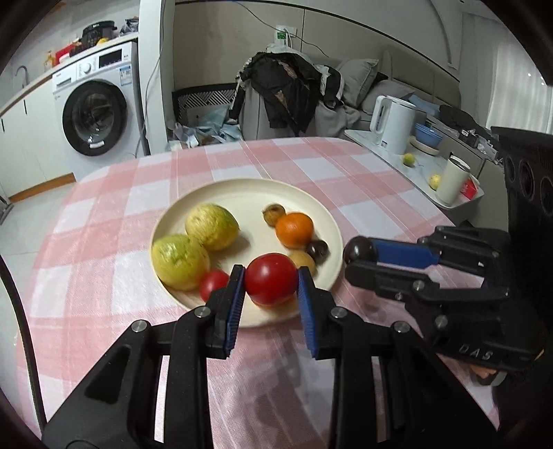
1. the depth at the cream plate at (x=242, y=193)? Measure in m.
Its depth is about 0.341 m.
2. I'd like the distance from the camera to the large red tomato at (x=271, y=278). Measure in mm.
118 mm.
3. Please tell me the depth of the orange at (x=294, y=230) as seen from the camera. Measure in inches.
It's 9.8 in away.
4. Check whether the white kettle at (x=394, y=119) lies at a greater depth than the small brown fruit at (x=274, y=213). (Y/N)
Y.
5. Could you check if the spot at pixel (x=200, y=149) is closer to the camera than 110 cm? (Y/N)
Y.
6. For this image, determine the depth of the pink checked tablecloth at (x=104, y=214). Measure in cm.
It's about 29.9 cm away.
